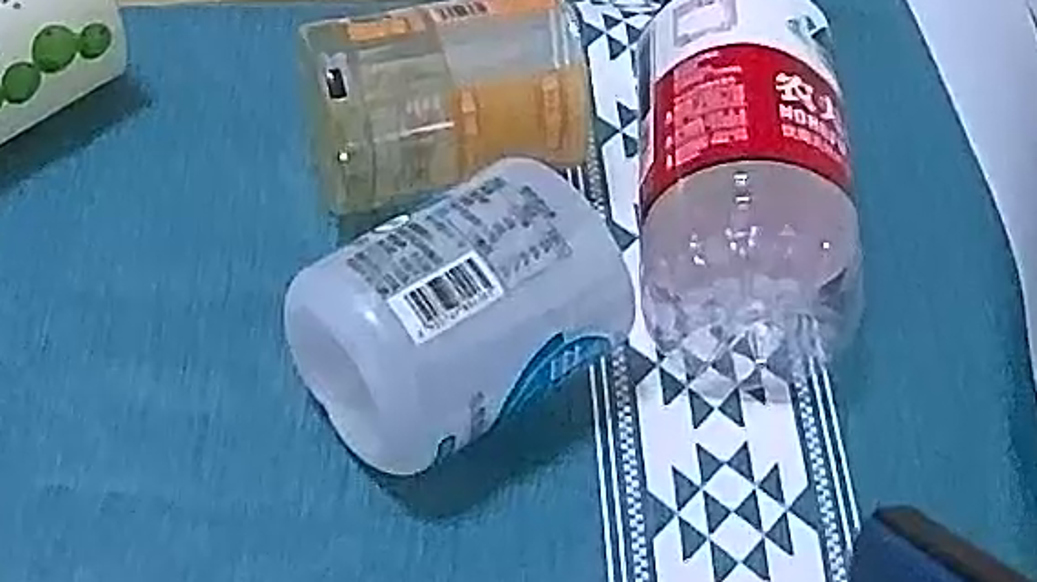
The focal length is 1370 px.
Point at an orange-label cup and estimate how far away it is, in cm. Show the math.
Pixel: (450, 117)
Endpoints: (315, 129), (586, 81)
Size in pixels = √((586 − 315)² + (129 − 81)²) = 275 px
Actual size ≈ 8.3 cm
Depth = focal length × actual size / size in pixels = 1370 × 8.3 / 275 = 41.3 cm
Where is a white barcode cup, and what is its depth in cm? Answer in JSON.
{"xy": [459, 309], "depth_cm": 33.5}
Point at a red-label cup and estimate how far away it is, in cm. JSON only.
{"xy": [745, 190], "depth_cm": 36.4}
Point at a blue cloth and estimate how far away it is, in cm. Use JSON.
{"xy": [57, 464], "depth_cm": 36.9}
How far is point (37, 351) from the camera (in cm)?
39.6
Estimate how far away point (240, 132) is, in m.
0.46
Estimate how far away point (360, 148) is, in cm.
40.0
